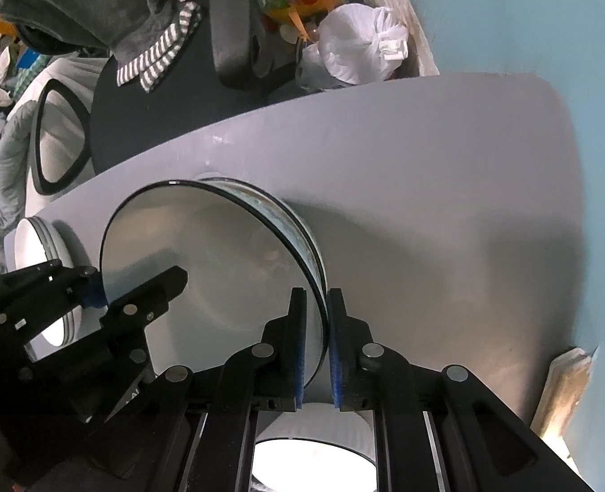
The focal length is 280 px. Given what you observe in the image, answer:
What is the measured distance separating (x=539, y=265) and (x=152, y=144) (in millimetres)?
587

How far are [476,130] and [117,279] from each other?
0.228 metres

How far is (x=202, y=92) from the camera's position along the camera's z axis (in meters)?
0.399

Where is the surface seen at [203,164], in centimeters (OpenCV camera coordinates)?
(-7.3, -5.9, 18.8)

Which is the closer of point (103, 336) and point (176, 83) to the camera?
point (103, 336)

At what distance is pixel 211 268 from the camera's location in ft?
0.456

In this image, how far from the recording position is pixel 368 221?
6.66 inches

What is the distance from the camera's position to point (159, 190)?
108 mm

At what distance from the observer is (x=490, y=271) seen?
15.6 centimetres

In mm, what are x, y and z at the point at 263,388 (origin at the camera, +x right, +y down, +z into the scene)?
(-11, 39, 69)

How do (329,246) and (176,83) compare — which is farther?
(176,83)

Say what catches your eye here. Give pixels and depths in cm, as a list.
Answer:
- table (435,189): 15.5 cm
- bowl (216,261): 13.7 cm

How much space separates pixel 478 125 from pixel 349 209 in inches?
4.10

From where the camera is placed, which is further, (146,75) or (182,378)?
(146,75)

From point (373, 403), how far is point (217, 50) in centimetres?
31.2

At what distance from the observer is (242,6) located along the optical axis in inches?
8.09

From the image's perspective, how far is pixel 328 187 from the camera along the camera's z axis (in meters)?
0.170

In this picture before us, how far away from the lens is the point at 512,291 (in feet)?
0.505
